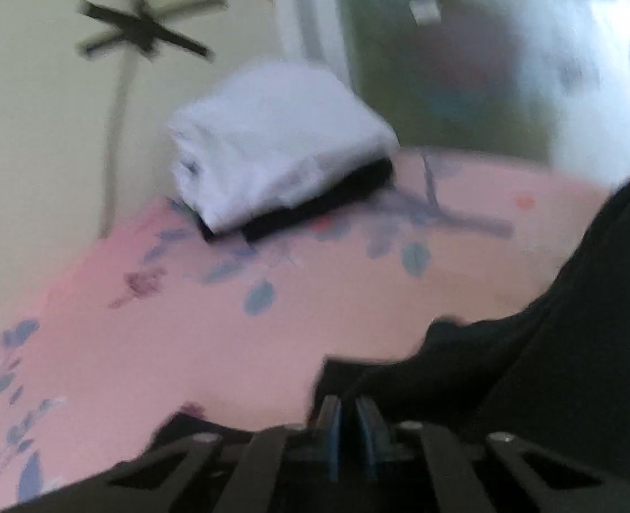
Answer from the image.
<question>Estimate the camera's range to the pink floral sheet at pixel x=149, y=329. No need to be exact. Tell me briefly.</question>
<answer>I'd say 34 centimetres.</answer>
<question>How far from the camera would you say pixel x=17, y=276 is? No need to be exact. Tell me briefly.</question>
<answer>Somewhere near 39 centimetres.</answer>
<question>What's the depth to pixel x=235, y=82? No need to be exact. Tell me briefly.</question>
<answer>The camera is 46 centimetres from pixel x=235, y=82.</answer>
<question>I want to know how far pixel x=436, y=459 is from the camera. No need to be exact. Tell me briefly.</question>
<answer>Its depth is about 8 centimetres.</answer>
<question>What's the range from the camera to pixel x=85, y=384? No need to be exact. Tell me briefly.</question>
<answer>It's about 29 centimetres away.</answer>
